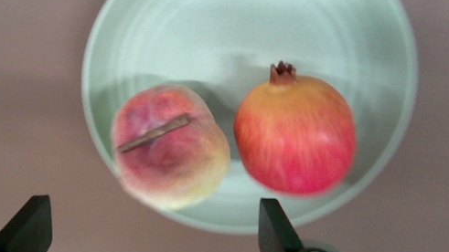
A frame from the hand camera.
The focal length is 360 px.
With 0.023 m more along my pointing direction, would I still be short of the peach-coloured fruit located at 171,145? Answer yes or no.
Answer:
yes
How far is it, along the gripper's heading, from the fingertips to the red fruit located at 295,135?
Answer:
roughly 0.049 m
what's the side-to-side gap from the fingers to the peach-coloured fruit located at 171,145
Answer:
right: 0.005 m
